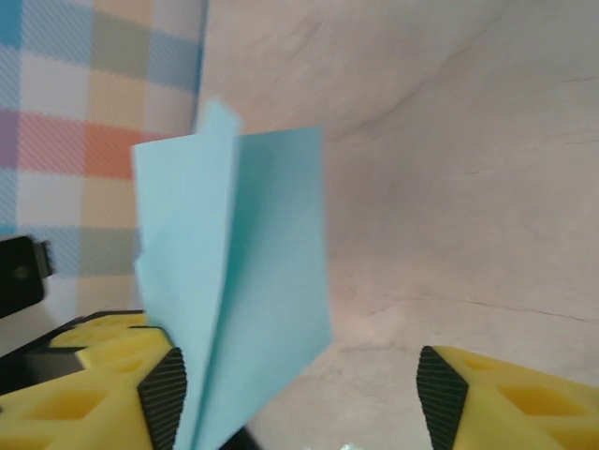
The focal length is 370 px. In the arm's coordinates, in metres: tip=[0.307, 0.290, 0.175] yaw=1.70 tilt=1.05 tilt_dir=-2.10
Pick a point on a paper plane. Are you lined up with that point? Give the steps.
Paper plane: at (239, 281)
Spot straight below the gripper: (562, 310)
Offset right in the image ≈ -0.067 m
Offset up in the image ≈ 0.019 m
Image right, in the arm's axes = (cos(yaw), sin(yaw)) = (cos(1.70), sin(1.70)) = (-0.129, 0.992)
Image up, in the arm's axes = (-sin(yaw), cos(yaw)) = (-0.992, -0.129)
Move = offset right × image right + offset up × image up = -0.067 × (-0.129, 0.992) + 0.019 × (-0.992, -0.129) = (-0.010, -0.069) m
Goal = tip + move = (0.307, 0.290) + (-0.010, -0.069) = (0.297, 0.221) m
Distance to move = √((-0.010)² + (-0.069)²) = 0.070 m
Lined up (within 0.02 m)? 0.070 ≥ 0.02, so no
